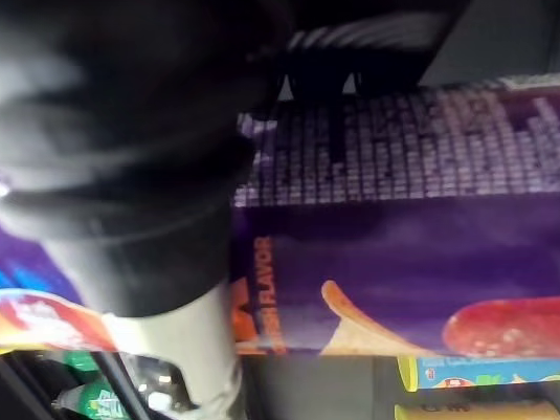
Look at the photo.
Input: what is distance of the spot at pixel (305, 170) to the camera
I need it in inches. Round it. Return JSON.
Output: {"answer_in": 3}
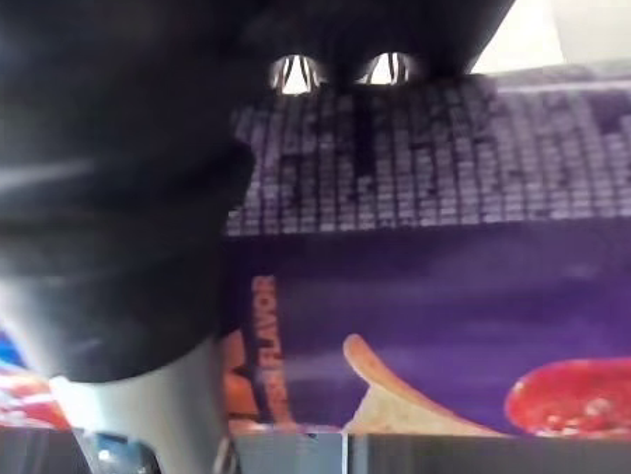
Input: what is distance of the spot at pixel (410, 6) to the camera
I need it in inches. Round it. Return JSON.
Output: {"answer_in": 3}
